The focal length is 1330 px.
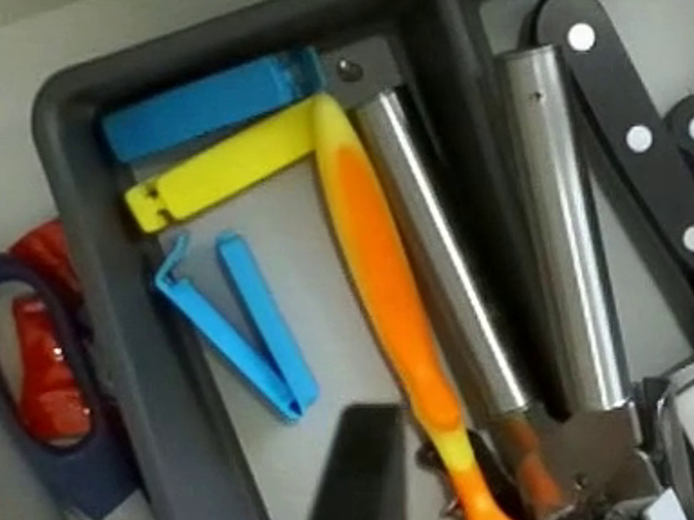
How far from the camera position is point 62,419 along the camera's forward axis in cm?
39.8

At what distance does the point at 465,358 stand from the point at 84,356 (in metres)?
0.110

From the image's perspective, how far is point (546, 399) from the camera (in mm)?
377

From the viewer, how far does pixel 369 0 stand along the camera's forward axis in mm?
360

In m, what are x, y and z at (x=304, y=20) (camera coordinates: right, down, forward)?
(-0.010, -0.063, 0.356)

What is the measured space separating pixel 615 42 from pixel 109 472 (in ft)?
0.626

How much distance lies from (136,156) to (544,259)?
0.115m

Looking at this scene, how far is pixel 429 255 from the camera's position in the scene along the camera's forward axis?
0.377 metres

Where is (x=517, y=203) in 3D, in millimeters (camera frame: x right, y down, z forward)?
(47, -16, 363)

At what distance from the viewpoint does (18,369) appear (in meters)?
0.400

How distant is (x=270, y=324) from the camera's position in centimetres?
37.8

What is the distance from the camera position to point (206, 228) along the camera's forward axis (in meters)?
0.387

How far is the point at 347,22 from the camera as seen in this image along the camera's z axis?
1.227ft

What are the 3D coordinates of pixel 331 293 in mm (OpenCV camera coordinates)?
(-4, 10, 392)

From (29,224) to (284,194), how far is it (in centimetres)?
7.5

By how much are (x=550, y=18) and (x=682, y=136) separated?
5.2cm

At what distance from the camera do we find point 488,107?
0.359 metres
